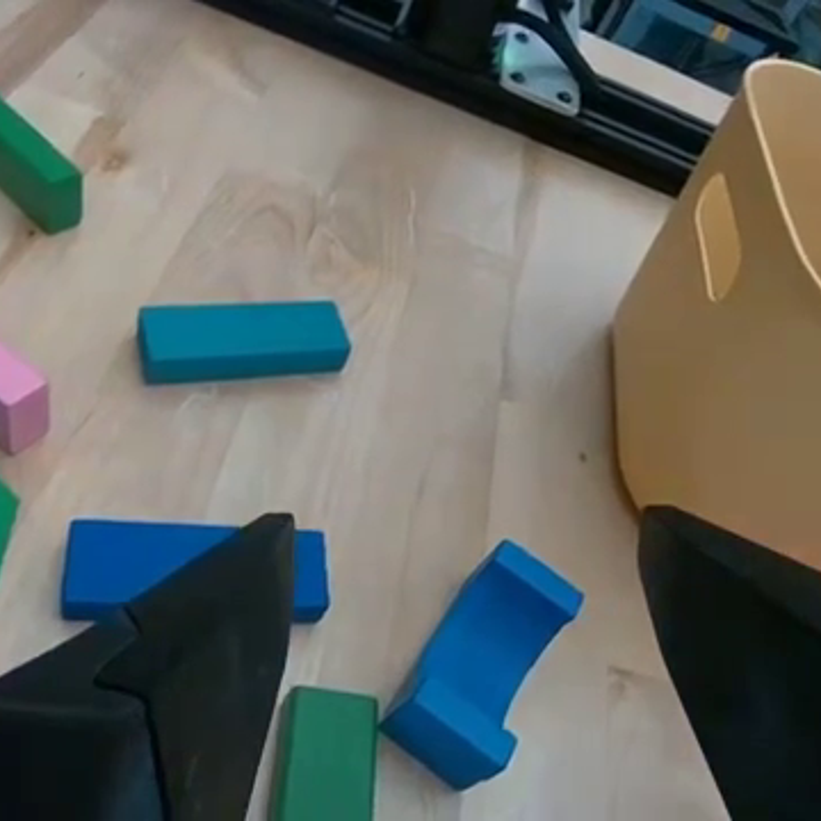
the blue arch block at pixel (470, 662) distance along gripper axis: 80 millimetres
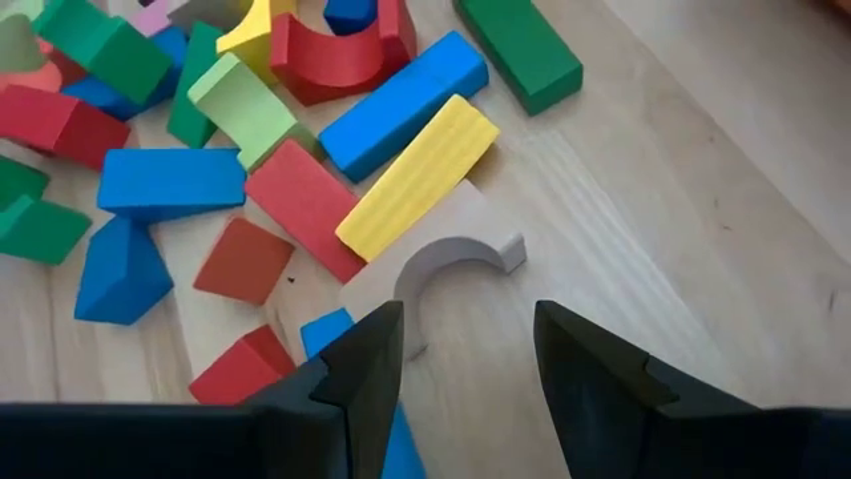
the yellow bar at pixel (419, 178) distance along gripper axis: 65 millimetres
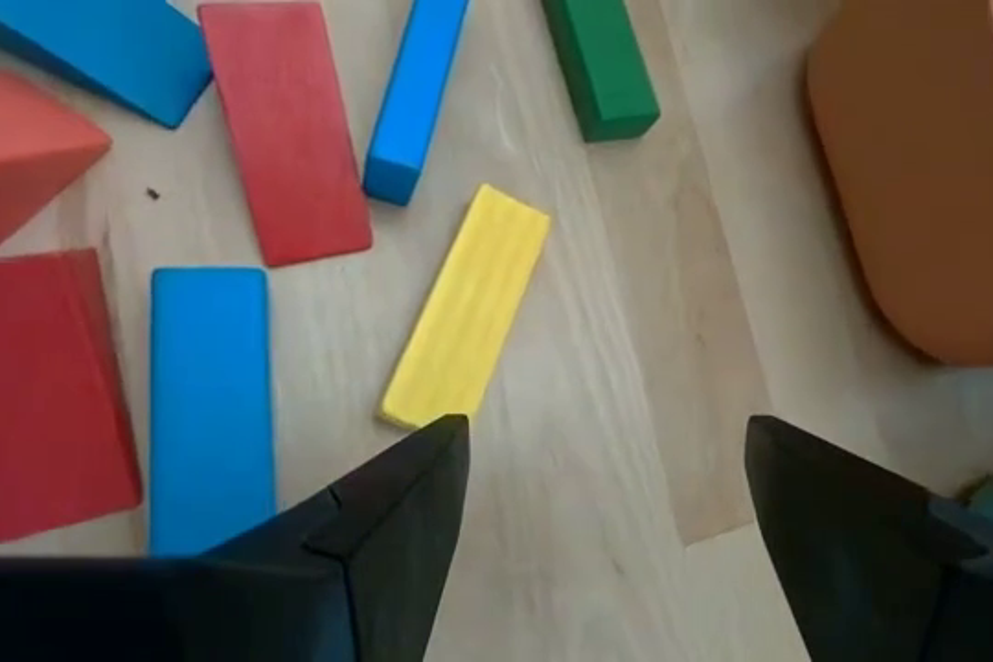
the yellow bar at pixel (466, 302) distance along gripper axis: 60 millimetres
